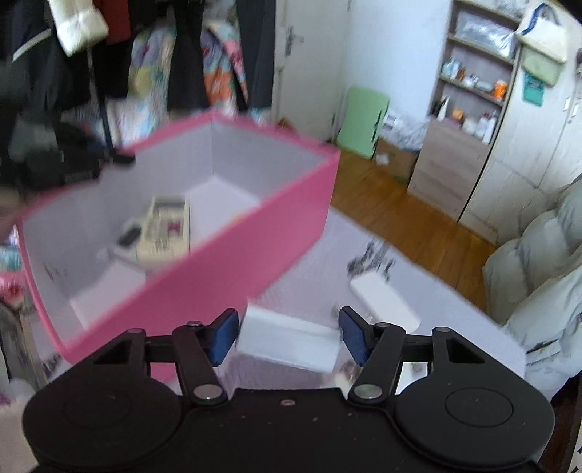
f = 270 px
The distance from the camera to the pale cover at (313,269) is 30 centimeters.
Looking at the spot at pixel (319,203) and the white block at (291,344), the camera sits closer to the white block at (291,344).
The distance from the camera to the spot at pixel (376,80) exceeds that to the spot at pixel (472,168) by 39 centimeters.
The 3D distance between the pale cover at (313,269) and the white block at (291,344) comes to 18 centimeters.
